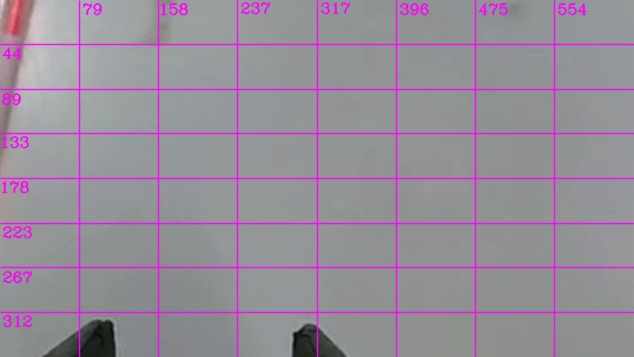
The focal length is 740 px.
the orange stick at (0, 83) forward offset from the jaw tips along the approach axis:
16.5 centimetres
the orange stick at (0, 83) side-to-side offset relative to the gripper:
left: 9.0 centimetres
